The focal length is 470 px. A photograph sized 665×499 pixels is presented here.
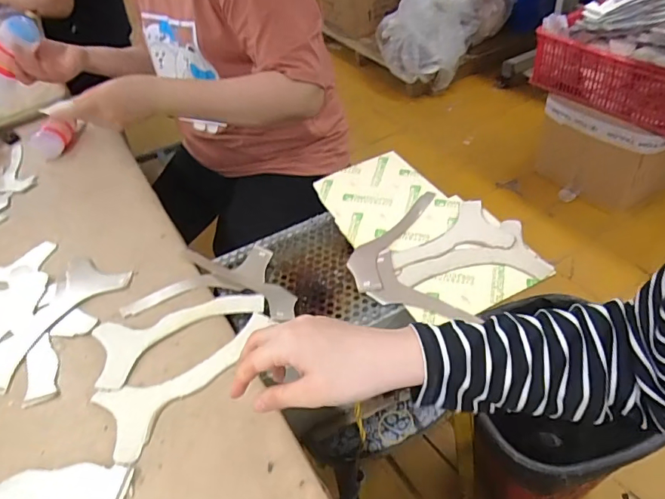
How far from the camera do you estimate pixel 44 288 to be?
1.932 feet

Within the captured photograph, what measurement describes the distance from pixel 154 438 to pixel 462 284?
354 mm

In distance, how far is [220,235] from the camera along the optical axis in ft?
3.399

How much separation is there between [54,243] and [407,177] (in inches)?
19.87

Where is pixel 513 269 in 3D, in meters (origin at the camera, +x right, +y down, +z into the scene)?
(0.208, 0.023, 0.540)

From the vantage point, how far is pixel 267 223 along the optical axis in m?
0.970

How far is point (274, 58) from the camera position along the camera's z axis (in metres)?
0.720

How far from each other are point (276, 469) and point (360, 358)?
140 millimetres

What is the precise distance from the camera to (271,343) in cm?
35.9

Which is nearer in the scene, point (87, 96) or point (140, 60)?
point (87, 96)

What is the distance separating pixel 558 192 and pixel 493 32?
101.2 centimetres

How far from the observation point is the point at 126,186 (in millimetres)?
732

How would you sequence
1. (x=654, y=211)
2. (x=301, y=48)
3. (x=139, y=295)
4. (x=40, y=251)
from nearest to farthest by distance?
(x=139, y=295), (x=40, y=251), (x=301, y=48), (x=654, y=211)

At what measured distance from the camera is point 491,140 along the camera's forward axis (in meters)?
1.813

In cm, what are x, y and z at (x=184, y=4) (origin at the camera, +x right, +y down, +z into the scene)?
(-23.5, -39.0, 76.4)

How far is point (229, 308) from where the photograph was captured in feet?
1.739

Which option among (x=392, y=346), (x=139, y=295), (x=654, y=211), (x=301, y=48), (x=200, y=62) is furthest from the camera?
(x=654, y=211)

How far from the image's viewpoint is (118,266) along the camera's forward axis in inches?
23.76

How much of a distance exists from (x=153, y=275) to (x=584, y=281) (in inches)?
51.36

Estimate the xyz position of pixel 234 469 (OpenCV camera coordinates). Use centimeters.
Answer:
(-8.3, 18.7, 39.8)

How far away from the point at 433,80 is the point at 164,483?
2136 mm

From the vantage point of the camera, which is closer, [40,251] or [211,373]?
[211,373]

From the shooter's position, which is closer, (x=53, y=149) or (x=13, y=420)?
(x=13, y=420)
